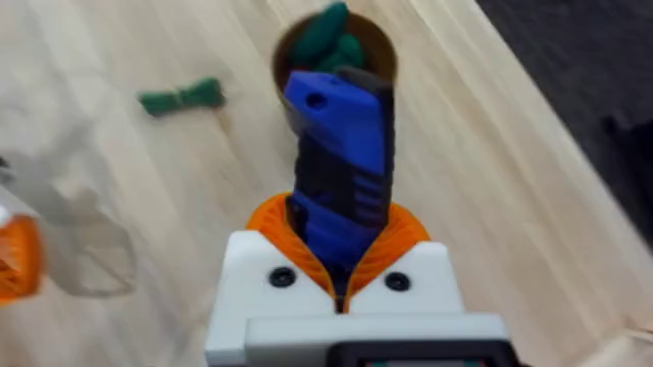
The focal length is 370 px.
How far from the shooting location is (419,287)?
0.400ft

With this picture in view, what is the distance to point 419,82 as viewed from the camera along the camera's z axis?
51.8 cm

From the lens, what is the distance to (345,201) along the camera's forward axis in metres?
0.154

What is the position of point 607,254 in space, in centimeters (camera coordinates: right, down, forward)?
(36.4, 10.1, 49.2)

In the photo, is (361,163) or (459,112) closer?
(361,163)

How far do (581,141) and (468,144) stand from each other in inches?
52.66

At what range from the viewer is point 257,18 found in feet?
1.702

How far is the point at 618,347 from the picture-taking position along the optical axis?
0.463 meters

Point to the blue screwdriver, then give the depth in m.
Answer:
(342, 153), 0.148 m

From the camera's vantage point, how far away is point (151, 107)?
0.458m

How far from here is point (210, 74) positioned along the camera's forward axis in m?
0.492

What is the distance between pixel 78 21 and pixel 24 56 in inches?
3.06

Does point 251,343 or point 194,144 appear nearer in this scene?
point 251,343

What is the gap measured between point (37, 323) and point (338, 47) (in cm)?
45.1

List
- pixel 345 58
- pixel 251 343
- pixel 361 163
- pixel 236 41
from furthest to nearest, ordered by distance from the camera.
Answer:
pixel 236 41 → pixel 345 58 → pixel 361 163 → pixel 251 343

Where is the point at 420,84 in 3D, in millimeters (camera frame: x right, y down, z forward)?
(124, -130, 518)

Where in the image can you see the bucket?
[332, 41]

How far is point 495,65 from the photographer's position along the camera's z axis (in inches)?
21.04

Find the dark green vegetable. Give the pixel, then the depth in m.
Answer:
[183,99], 0.464 m

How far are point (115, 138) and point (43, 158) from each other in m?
0.084
